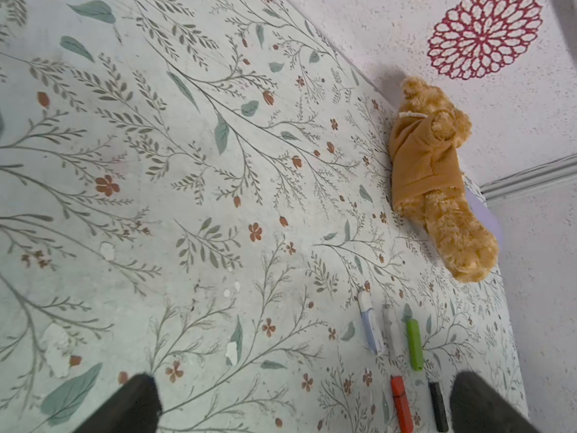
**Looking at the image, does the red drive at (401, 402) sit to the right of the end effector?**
Yes

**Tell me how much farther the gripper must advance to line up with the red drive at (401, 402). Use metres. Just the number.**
0.195

